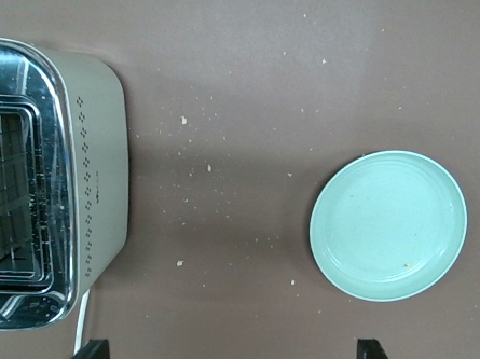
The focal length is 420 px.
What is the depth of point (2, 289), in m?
0.356
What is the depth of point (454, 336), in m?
0.587
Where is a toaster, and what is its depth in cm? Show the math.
Pixel: (40, 114)
Edge pixels: (20, 42), (20, 328)
Apparent span = 328 - 42 = 286 px
Real span ≈ 24.1 cm
Depth = focal length * real span / apparent span = 420 * 24.1 / 286 = 35.4 cm
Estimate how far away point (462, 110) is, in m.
0.514
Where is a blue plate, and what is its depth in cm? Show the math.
Pixel: (388, 220)
Edge pixels: (332, 282), (445, 169)
Apparent span = sqrt((445 - 332)^2 + (282 - 169)^2) = 160 px
Real span ≈ 19.9 cm
Depth = focal length * real span / apparent span = 420 * 19.9 / 160 = 52.2 cm
